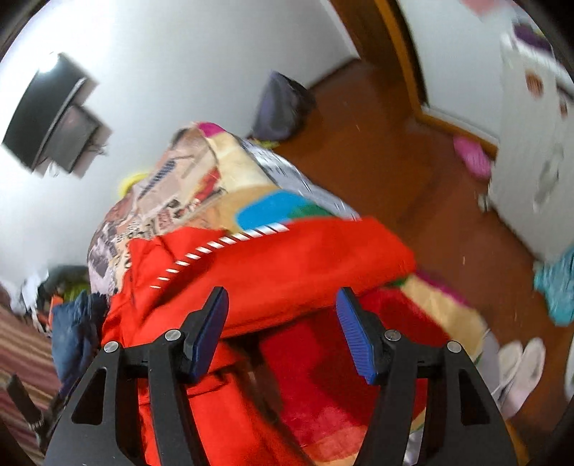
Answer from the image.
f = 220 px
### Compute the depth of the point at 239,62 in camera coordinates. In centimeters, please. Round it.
Approximately 114 cm

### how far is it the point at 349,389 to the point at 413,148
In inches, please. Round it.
Approximately 40 in

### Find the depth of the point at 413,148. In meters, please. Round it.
Approximately 0.81 m

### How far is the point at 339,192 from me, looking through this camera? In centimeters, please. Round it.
Approximately 92 cm

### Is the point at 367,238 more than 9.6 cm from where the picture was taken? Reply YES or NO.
YES

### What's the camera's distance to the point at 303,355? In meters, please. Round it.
Approximately 0.15 m

